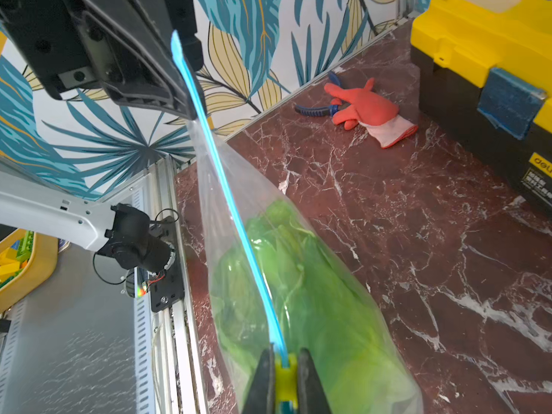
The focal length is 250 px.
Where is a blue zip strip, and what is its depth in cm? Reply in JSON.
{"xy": [176, 48], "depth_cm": 12.0}
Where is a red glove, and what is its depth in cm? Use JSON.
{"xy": [371, 110], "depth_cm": 48.9}
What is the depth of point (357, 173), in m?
0.474
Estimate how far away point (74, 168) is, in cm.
66.4
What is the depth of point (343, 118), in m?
0.517
